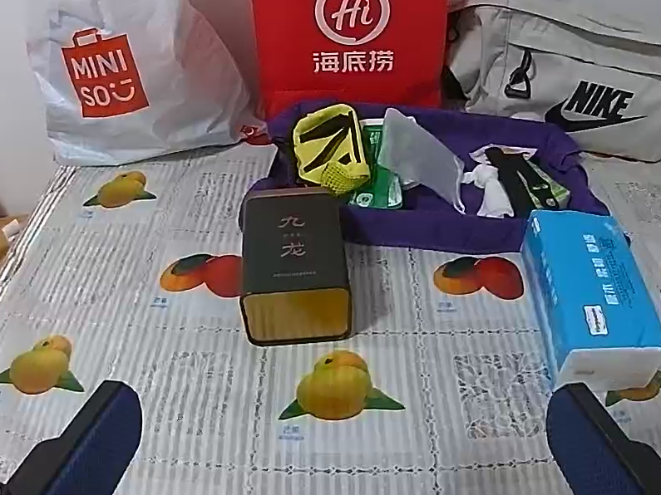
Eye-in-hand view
Question: If a short strip of tape had to go all the way around its width, which is it more likely to reach around, the dark tea tin seen at (293, 268) or the white Miniso bag seen at (111, 32)? Answer in JSON.
Answer: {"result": "the dark tea tin"}

Question: Which would leave more of the scene visible when the robot holds it up to its camera, the red paper bag seen at (347, 7) or the dark tea tin seen at (293, 268)? Answer in JSON.
Answer: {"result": "the dark tea tin"}

Question: If this photo were rotated 180 degrees, which would then sit nearer the bottom edge, the blue tissue pack or the yellow pouch? Answer in JSON.
Answer: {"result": "the yellow pouch"}

Question: Which way, left or right in the camera's view, would the blue tissue pack move if kicked on the side turned away from the yellow pouch? Answer in JSON.
Answer: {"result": "left"}

Question: If the aim is to nudge the yellow pouch so it ends up nearer the blue tissue pack, should the gripper contact the yellow pouch on its right or left side from the camera's perspective? Answer in JSON.
Answer: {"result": "left"}

Question: A slot cut to match the width of the white Miniso bag seen at (111, 32) is used for the yellow pouch. Is the slot too narrow or too wide for it? Answer in JSON.
Answer: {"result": "too wide"}

